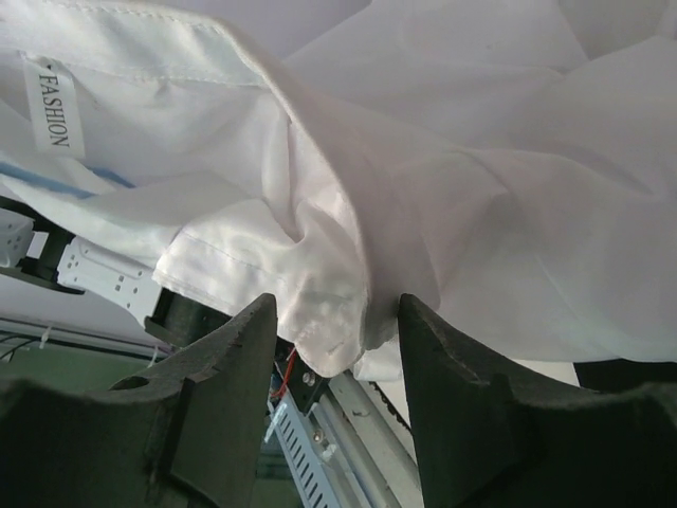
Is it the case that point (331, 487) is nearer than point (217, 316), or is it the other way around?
point (331, 487)

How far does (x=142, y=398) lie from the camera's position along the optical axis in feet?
0.193

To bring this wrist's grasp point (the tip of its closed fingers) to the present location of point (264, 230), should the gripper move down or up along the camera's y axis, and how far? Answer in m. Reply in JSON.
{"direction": "up", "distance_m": 0.028}

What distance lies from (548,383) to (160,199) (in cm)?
18.8

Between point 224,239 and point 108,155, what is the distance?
0.248 ft

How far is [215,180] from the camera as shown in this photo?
216mm

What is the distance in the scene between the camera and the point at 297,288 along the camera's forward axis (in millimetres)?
182

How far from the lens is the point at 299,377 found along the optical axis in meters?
0.422

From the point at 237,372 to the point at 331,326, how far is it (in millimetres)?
94

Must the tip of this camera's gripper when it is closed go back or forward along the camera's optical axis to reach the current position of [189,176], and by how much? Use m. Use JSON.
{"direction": "forward", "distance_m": 0.065}

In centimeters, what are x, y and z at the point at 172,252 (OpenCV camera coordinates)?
(-8.1, -0.1, 19.7)

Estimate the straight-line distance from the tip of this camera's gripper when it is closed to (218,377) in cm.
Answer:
7.4

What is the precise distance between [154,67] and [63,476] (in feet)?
0.579

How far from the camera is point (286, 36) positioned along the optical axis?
25.23 inches

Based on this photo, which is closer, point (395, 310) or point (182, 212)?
point (395, 310)

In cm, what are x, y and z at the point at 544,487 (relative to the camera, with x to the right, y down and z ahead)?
(2.6, 3.0, 5.2)

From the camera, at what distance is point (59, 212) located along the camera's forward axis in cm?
19.2

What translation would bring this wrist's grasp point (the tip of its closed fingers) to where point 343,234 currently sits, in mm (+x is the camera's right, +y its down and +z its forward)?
(3, -25, 28)

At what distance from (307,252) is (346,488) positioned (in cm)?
24.5

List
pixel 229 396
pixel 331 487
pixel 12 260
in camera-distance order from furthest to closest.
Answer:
1. pixel 12 260
2. pixel 331 487
3. pixel 229 396

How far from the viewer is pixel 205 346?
96 millimetres

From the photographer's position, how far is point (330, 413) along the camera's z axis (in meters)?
0.380

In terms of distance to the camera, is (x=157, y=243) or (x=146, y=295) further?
(x=146, y=295)

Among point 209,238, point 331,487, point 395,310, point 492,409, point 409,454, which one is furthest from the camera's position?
point 331,487

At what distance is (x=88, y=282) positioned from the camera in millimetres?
463

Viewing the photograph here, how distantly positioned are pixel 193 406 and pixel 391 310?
98 millimetres

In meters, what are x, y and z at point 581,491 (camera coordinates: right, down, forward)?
(0.026, 0.026, 0.045)
